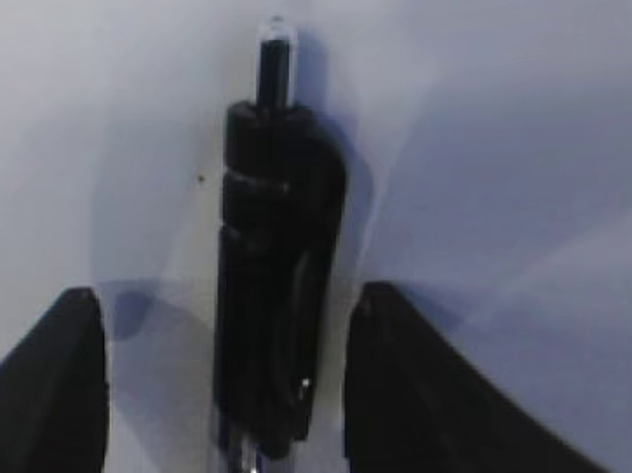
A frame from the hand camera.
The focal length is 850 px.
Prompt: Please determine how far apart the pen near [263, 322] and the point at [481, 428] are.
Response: 3.8 centimeters

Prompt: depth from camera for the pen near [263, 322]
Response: 11.6 centimeters

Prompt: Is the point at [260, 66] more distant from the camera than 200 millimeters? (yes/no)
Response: no

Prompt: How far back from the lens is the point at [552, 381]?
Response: 12.5 centimeters

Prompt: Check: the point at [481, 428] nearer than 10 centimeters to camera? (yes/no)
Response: yes

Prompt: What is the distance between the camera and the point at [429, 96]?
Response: 11.2 centimeters

